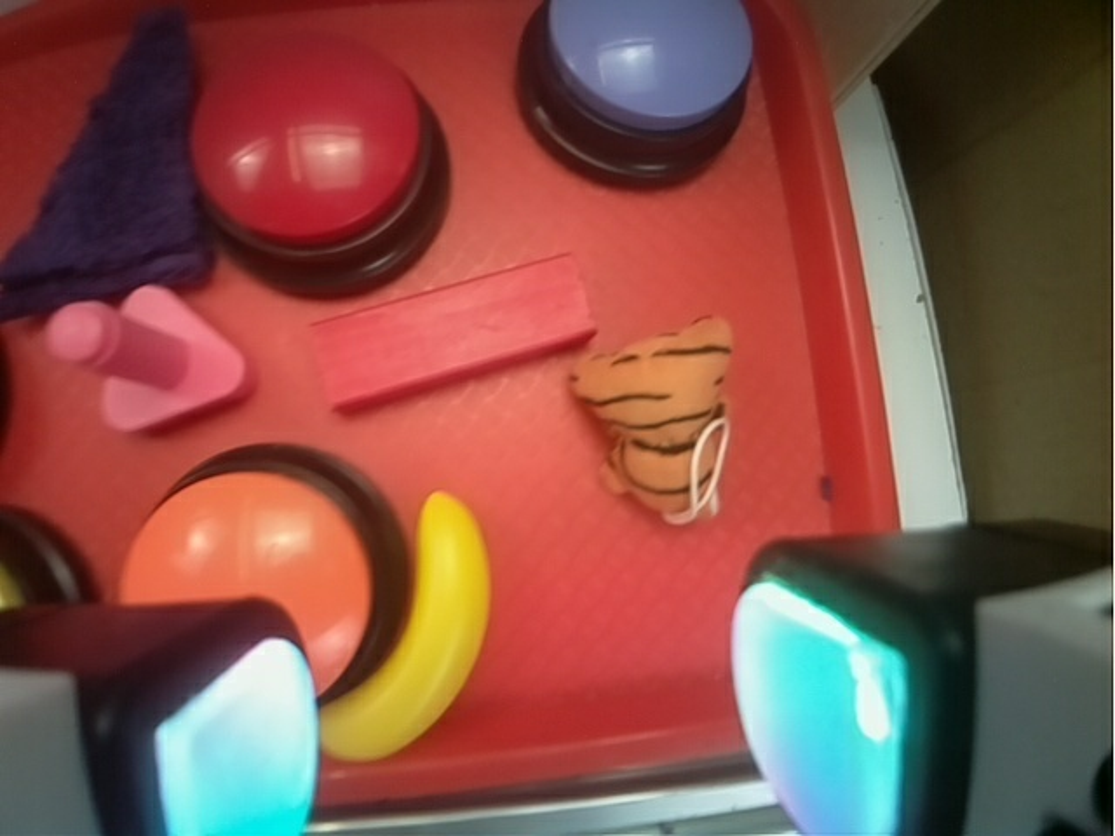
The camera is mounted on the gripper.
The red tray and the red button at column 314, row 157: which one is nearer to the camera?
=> red button
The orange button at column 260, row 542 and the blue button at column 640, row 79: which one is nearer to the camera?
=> orange button
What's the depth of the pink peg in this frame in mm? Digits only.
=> 160
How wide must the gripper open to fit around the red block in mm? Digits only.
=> 29
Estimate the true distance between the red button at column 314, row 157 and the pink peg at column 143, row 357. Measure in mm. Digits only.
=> 76
